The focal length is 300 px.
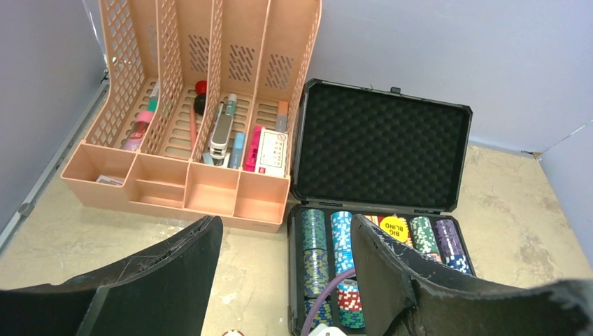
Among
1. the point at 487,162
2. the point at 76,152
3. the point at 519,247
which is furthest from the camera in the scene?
the point at 487,162

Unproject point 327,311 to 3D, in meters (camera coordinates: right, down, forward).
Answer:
(0.038, 0.200, 0.427)

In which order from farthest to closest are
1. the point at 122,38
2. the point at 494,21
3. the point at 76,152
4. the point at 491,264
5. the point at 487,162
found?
the point at 487,162, the point at 491,264, the point at 494,21, the point at 122,38, the point at 76,152

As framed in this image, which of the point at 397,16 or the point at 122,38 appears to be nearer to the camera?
the point at 122,38

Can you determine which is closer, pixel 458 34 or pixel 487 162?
pixel 458 34

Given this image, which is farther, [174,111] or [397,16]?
[174,111]

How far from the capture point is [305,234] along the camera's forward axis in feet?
1.598

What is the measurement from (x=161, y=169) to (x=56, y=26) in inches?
12.43

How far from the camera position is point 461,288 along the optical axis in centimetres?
6.3

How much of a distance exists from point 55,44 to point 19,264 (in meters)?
0.366

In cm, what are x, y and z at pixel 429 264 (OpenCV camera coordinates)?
(3.7, 2.7, 8.5)

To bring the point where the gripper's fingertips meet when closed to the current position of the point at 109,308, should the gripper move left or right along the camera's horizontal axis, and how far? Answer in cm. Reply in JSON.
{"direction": "left", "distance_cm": 3.2}

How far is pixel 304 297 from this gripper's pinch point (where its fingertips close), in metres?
0.335

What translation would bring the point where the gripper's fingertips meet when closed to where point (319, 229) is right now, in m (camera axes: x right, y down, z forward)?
(0.037, 0.071, 0.340)

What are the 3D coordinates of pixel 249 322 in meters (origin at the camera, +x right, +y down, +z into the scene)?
(-0.078, 0.228, 0.450)

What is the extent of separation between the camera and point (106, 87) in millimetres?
651

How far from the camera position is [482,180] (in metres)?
0.742

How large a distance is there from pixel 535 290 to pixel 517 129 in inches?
37.02

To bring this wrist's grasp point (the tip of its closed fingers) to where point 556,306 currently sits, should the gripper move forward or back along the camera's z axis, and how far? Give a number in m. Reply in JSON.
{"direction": "back", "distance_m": 0.113}

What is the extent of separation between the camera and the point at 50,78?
1.692ft

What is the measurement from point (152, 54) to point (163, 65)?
127mm

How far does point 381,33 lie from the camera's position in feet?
1.948

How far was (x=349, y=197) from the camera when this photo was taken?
558 millimetres

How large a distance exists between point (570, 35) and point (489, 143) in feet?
1.016

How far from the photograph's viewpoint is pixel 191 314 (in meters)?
0.107

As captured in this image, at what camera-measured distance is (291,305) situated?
0.454m

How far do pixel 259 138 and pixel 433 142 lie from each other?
33.9 centimetres
